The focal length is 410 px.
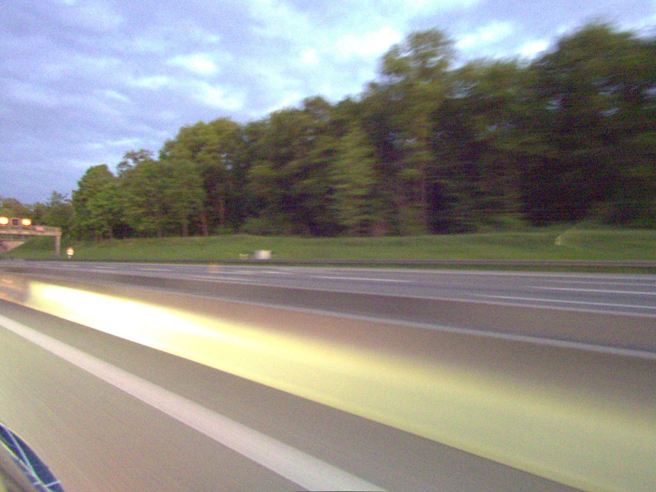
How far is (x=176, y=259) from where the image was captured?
59072 mm

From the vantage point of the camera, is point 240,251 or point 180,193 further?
point 180,193

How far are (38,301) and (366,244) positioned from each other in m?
32.7

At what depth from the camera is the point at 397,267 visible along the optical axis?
32623mm

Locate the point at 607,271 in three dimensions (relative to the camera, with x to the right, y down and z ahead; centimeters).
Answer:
(1606, 140, 2294)

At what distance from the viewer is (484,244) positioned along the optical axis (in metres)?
33.2

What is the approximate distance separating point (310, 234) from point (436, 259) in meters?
27.8

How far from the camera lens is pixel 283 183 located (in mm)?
70907

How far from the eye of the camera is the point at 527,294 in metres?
12.9

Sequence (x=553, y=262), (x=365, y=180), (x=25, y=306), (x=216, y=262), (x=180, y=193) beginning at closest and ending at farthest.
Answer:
(x=25, y=306) < (x=553, y=262) < (x=365, y=180) < (x=216, y=262) < (x=180, y=193)

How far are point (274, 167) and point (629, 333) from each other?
6433 cm

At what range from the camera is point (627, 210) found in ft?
113

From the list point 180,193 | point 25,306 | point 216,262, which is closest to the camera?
point 25,306

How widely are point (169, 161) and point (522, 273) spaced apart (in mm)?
72398

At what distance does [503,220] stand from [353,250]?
14936mm

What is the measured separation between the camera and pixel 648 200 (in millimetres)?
32158

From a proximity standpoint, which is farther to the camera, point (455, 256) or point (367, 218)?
point (367, 218)

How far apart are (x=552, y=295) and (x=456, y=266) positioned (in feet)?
56.6

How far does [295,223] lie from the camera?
6059 cm

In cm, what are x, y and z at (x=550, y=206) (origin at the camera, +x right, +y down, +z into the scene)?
(2747, -481, 4938)

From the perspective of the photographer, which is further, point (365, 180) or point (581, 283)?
point (365, 180)

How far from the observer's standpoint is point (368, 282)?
767 inches

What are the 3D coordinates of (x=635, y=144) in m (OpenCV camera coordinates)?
(25.04, -8.05, 32.37)
